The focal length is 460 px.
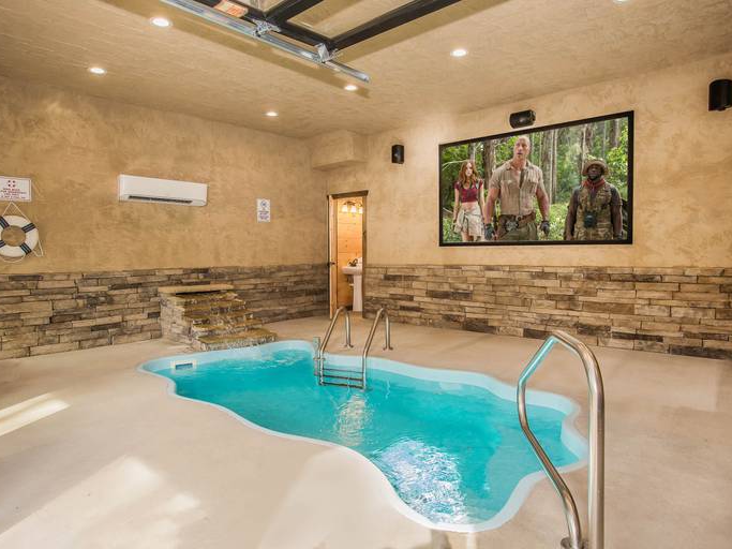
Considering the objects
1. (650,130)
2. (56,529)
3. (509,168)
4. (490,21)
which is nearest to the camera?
(56,529)

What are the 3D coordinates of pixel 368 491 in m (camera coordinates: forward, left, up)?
(2.07, -0.01, -0.98)

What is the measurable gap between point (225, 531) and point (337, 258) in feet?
20.9

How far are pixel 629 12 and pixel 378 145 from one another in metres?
4.03

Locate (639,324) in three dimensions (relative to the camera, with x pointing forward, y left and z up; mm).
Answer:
(4937, -2934, -535)

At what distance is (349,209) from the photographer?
921cm

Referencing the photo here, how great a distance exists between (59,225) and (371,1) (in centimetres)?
415

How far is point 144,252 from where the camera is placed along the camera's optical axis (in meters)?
5.83

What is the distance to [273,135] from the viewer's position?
716 centimetres

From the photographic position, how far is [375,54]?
168 inches

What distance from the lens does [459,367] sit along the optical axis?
4.33m

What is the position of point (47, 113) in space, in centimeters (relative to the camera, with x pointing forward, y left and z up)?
(504, 351, 178)

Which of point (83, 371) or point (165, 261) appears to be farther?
point (165, 261)

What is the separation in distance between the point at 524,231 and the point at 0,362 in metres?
5.97

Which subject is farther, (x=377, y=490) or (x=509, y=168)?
(x=509, y=168)

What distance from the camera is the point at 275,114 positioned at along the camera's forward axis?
240 inches

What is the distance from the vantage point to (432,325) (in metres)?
6.69

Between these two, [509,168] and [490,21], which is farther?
[509,168]

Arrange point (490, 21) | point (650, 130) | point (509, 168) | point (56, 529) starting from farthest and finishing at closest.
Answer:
1. point (509, 168)
2. point (650, 130)
3. point (490, 21)
4. point (56, 529)

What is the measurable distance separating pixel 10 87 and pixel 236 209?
2.86m

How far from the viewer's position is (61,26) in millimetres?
3708

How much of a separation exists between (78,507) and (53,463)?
59 centimetres

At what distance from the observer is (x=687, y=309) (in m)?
4.65
